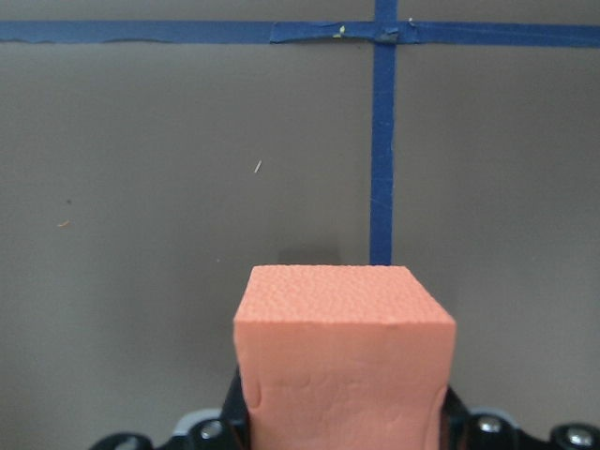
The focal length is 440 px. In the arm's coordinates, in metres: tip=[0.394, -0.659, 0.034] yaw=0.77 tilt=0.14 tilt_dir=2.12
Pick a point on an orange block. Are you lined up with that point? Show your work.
Orange block: at (344, 347)
Spot straight below the gripper: (334, 383)
Gap right in the image ≈ -0.001 m
Gap up in the image ≈ 0.023 m
Image right, in the arm's axes = (cos(yaw), sin(yaw)) = (cos(0.77), sin(0.77)) = (0.718, 0.696)
Image up, in the arm's axes = (-sin(yaw), cos(yaw)) = (-0.696, 0.718)
Move = gap right · image right + gap up · image up = -0.001 · (0.718, 0.696) + 0.023 · (-0.696, 0.718) = (-0.017, 0.016) m
New position = tip + move = (0.394, -0.659) + (-0.017, 0.016) = (0.377, -0.643) m
Distance to move = √((-0.017)² + 0.016²) = 0.023 m
Lined up (within 0.02 m)? 0.023 ≥ 0.02, so no
